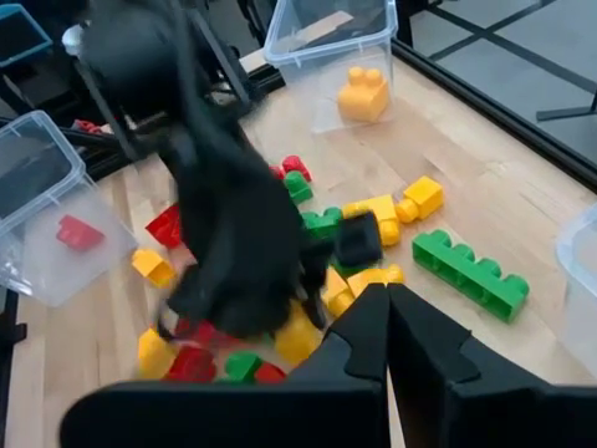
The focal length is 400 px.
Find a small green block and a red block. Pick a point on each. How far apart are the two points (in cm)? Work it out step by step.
Small green block: at (244, 361), depth ≈ 40.5 cm
Red block: at (78, 235), depth ≈ 51.7 cm
Gap in the image plane ≈ 27.5 cm
Depth gap = 51.7 - 40.5 = 11.2 cm
Straight-line distance = √(gap in the image plane² + depth gap²) = √(27.5² + 11.2²) = 29.7 cm
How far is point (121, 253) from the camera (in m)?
0.58
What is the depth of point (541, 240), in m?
0.45
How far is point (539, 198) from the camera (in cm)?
48.0
